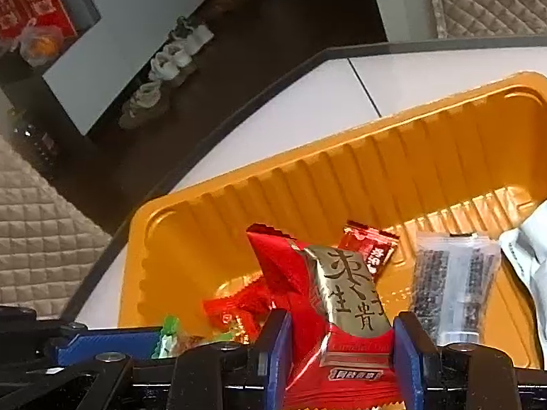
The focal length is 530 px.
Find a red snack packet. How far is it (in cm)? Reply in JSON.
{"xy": [341, 328], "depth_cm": 12.9}
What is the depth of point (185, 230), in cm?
32.4
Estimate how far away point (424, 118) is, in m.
0.305
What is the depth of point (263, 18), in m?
2.389
